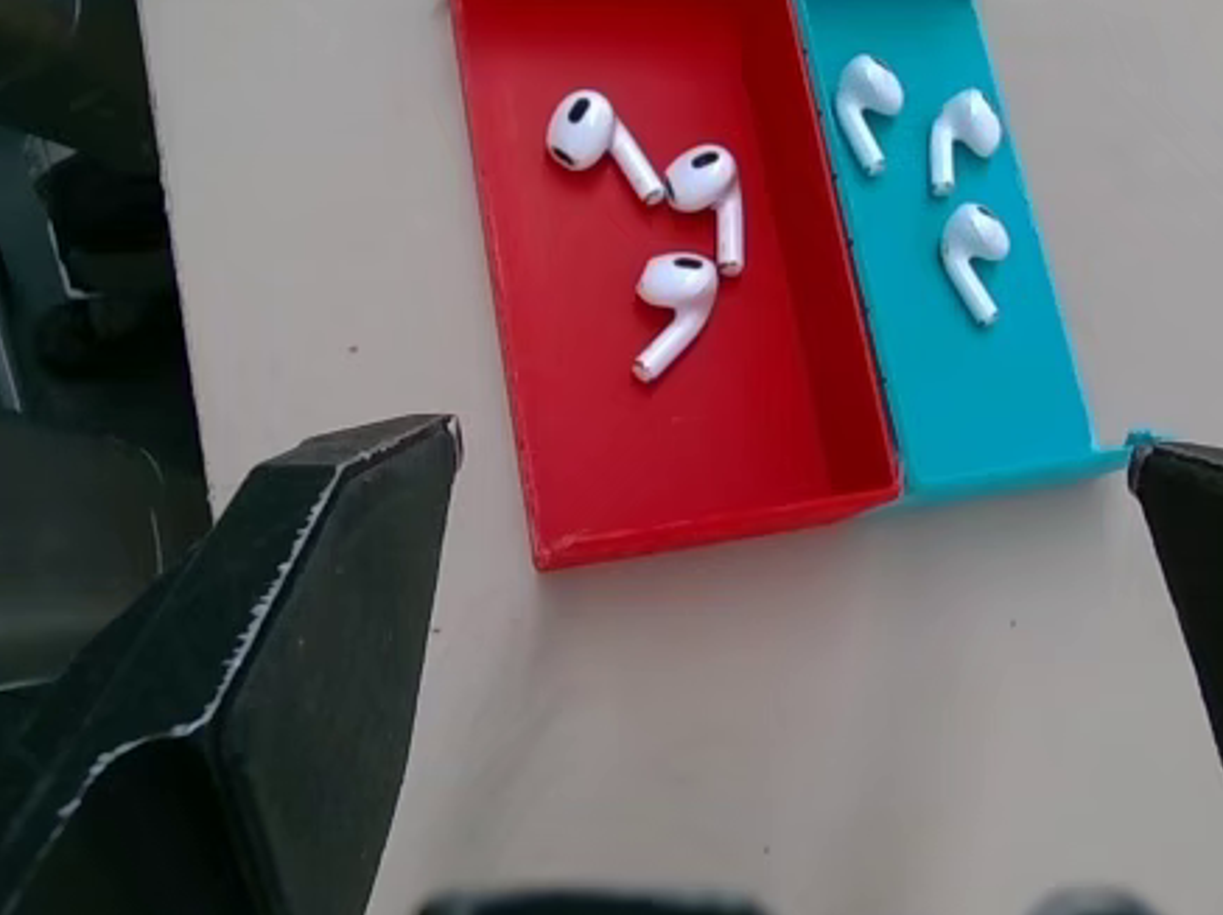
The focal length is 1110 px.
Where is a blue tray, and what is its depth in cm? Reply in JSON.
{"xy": [986, 401], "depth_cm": 28.0}
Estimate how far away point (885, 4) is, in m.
0.305
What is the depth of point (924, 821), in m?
0.244
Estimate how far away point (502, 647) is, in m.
0.228
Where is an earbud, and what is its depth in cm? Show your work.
Position in the image: (675, 284)
Opposite edges: (674, 360), (678, 257)
Apparent size = √((678 − 674)² + (360 − 257)²) = 103 px
Actual size ≈ 2.4 cm
Distance = focal length × actual size / apparent size = 1110 × 2.4 / 103 = 25.9 cm
